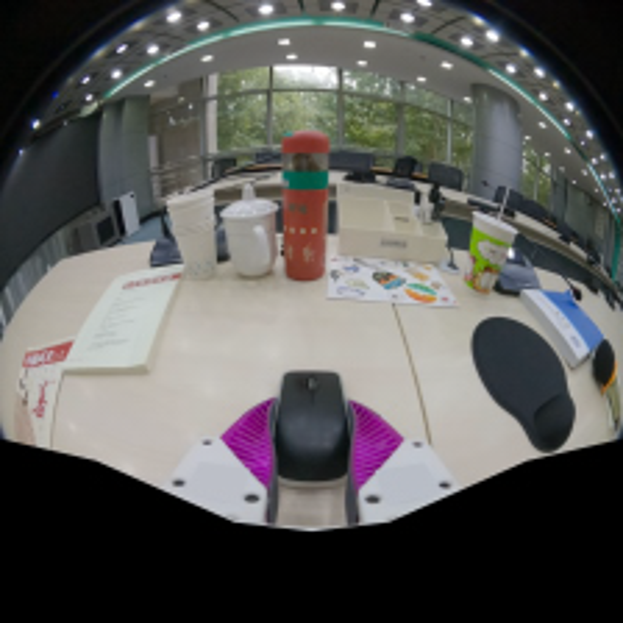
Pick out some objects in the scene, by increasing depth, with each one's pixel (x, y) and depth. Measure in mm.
white booklet: [120, 332], 254 mm
red thermos bottle: [304, 154], 266 mm
green drink cup: [490, 237], 287 mm
white paper cup: [190, 209], 302 mm
white lidded mug: [248, 221], 311 mm
white paper cup: [198, 251], 350 mm
colorful sticker sheet: [357, 279], 382 mm
beige storage box: [376, 221], 449 mm
black office chair: [401, 171], 2311 mm
black office chair: [440, 173], 2363 mm

